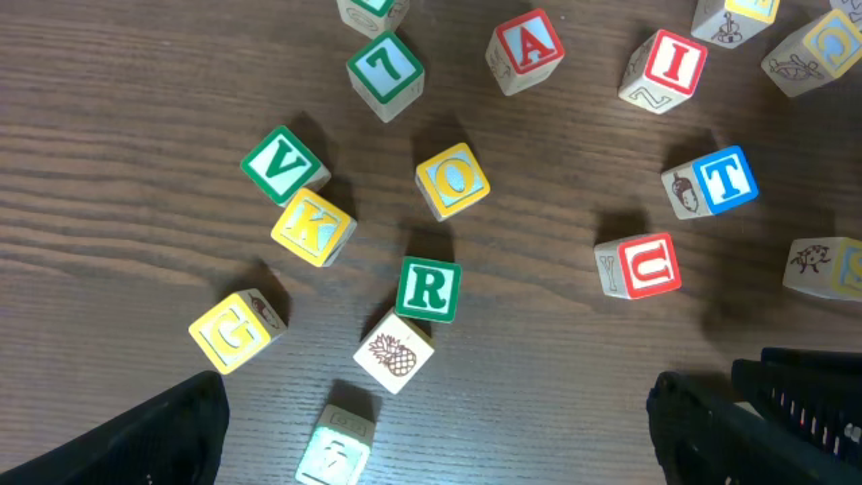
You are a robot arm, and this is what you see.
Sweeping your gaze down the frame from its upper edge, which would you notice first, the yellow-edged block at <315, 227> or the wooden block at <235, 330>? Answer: The yellow-edged block
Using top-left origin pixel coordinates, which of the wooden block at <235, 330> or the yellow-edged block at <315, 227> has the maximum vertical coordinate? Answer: The wooden block
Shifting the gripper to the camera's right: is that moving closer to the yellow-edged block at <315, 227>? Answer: No
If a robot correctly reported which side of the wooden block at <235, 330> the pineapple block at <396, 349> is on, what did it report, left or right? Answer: Right
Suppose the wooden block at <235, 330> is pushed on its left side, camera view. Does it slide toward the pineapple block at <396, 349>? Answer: Yes
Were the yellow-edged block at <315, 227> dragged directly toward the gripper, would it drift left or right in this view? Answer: Right
